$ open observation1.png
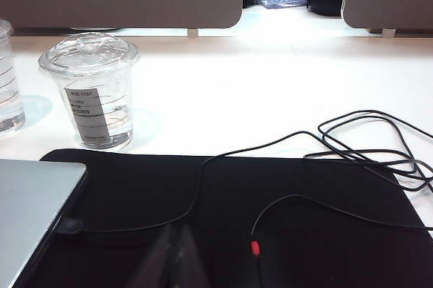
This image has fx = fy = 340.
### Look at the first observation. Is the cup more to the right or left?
Left

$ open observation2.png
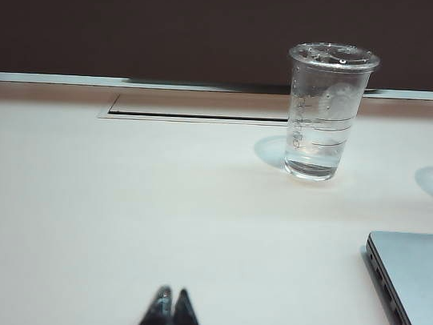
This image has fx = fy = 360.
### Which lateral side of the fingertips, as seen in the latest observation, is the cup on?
Right

